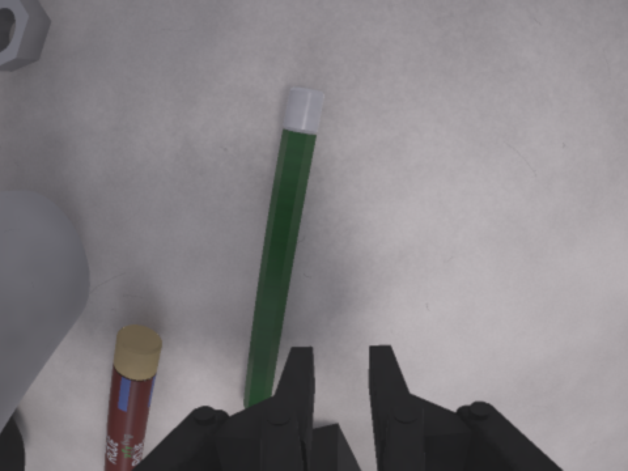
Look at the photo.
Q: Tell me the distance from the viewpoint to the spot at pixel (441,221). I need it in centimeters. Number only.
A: 13.1
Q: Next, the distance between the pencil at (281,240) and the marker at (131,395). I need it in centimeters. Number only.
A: 8.3
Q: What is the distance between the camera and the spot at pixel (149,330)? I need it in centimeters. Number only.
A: 14.7
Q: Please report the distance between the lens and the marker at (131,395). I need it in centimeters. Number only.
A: 13.9
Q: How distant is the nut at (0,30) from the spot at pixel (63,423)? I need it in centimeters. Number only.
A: 17.7
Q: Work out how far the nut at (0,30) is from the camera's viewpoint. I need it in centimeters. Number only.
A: 11.5
